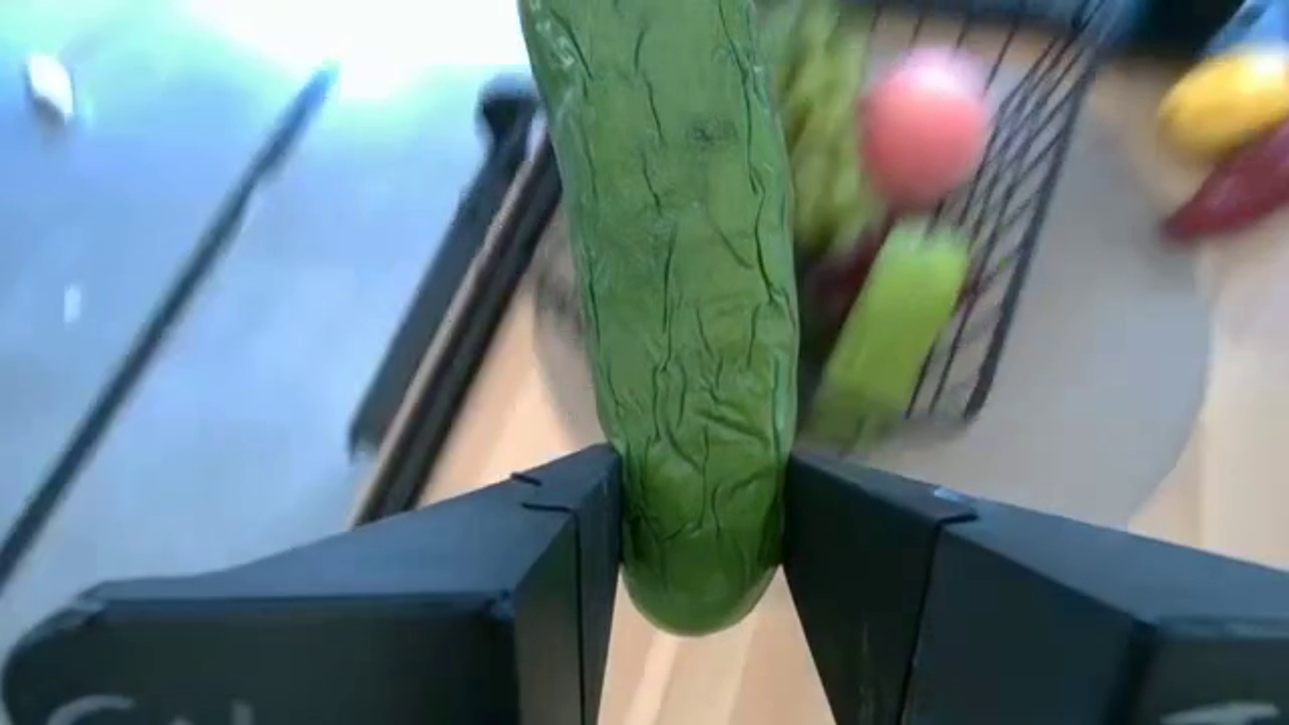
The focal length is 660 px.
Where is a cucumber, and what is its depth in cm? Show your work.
Pixel: (693, 560)
Opposite edges: (582, 323), (794, 284)
Apparent size = sqrt((794 - 582)^2 + (323 - 284)^2) = 216 px
Real size ≈ 3.6 cm
Distance = focal length * real size / apparent size = 660 * 3.6 / 216 = 11.0 cm
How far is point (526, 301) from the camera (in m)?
0.417
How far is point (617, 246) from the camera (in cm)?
10.8
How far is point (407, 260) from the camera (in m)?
1.425
